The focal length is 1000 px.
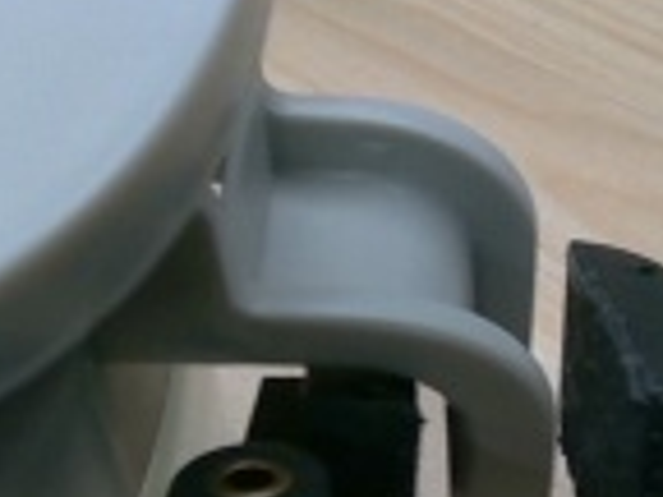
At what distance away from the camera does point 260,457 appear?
7.3cm

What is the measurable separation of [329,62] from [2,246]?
7.13 inches

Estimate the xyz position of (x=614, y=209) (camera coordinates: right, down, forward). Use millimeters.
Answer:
(57, -8, 196)

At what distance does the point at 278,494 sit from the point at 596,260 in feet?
0.147

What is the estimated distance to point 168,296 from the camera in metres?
0.075

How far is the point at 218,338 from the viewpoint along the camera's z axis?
0.077 meters

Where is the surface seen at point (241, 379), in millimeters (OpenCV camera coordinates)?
(-15, 22, 171)

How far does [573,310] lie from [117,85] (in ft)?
0.173

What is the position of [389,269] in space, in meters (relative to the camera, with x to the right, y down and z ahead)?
(0.005, 0.002, 0.086)

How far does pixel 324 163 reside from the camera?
0.092m

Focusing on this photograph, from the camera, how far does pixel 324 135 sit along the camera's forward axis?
9.1 centimetres

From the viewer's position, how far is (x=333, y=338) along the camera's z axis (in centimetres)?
7.8

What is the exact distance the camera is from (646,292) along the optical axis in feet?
0.298

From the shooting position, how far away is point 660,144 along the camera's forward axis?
8.20 inches

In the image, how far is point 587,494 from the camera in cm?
8.9

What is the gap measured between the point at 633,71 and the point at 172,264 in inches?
6.98
